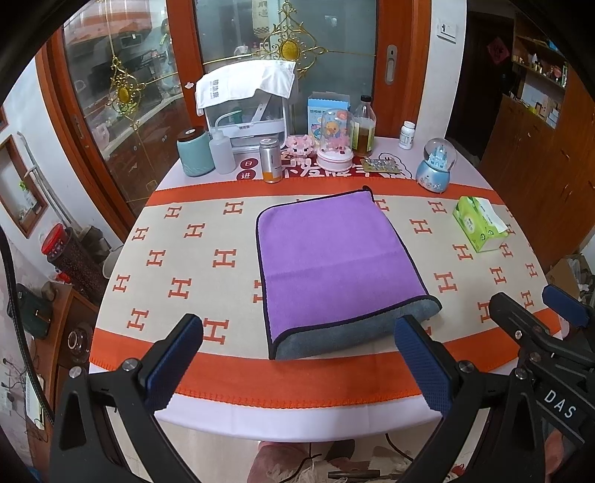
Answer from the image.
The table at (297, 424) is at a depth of 25.7 centimeters.
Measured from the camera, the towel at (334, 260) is 42.0 centimeters away.
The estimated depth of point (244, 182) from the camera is 59.1 centimeters.
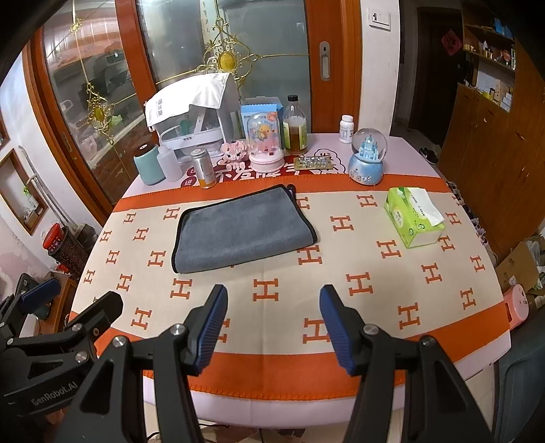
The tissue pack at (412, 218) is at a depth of 36.1 centimeters.
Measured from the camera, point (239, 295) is 36.7 centimeters away.
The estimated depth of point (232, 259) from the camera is 39.8 centimeters.
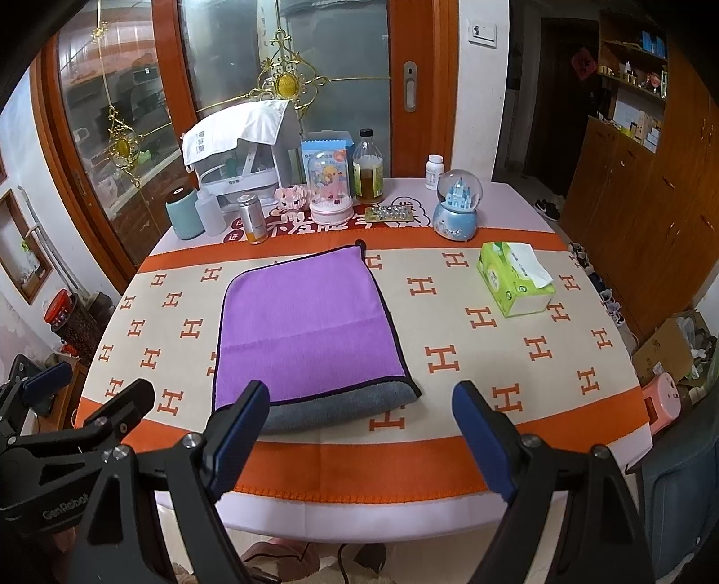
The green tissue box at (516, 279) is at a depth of 40.4 centimeters.
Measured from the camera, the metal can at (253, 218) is 55.1 centimeters away.
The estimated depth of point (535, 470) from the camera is 6.2 centimeters.
